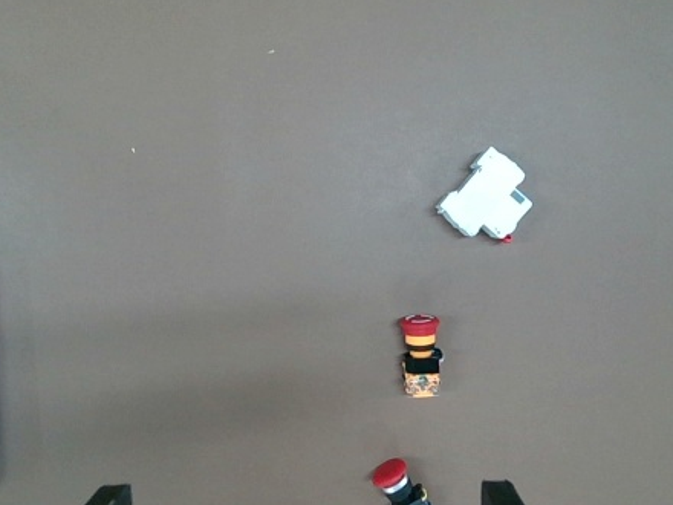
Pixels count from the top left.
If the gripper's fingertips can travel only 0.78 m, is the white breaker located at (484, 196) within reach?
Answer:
Yep
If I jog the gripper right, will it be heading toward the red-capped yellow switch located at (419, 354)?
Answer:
Yep
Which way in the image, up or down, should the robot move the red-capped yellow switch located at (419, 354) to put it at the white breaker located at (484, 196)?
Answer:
up
